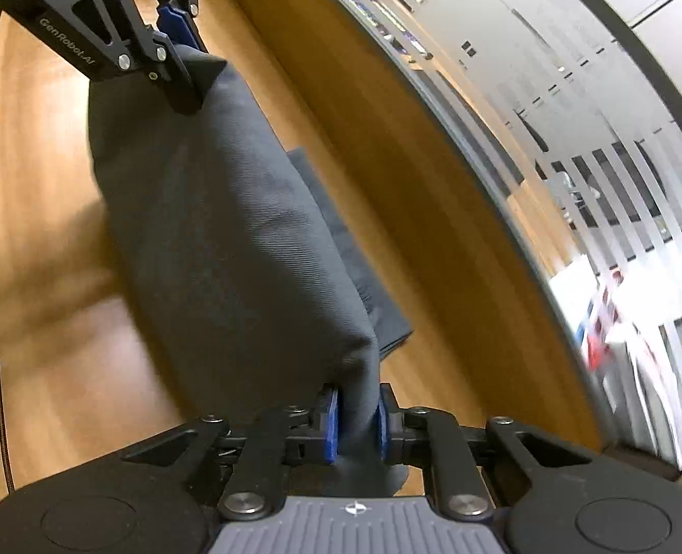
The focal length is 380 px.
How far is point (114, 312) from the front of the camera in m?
0.238

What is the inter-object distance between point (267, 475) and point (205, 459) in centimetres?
1.5

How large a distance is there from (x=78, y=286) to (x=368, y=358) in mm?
225

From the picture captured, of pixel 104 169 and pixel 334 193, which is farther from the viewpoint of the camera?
pixel 334 193

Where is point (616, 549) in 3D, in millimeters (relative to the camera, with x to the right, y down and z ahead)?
(42, 41, 35)

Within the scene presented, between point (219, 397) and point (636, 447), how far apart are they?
1.155ft

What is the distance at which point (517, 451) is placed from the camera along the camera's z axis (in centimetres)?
6.9

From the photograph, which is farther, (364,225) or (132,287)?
(364,225)

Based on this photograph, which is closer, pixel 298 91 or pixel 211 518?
pixel 211 518

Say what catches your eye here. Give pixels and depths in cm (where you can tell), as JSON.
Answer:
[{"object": "worktop", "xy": [45, 316], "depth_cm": 20.9}, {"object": "garment", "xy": [224, 244]}]

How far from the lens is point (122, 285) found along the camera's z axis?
24.8 centimetres

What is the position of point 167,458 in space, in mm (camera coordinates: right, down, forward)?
(-41, 40, 74)

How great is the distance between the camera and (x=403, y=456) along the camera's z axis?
0.092 m

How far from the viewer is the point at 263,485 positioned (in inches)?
2.44

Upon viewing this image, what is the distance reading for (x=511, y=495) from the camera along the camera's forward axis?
0.064 metres

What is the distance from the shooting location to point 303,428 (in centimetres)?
9.2

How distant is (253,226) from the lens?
6.28 inches

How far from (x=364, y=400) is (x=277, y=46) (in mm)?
490
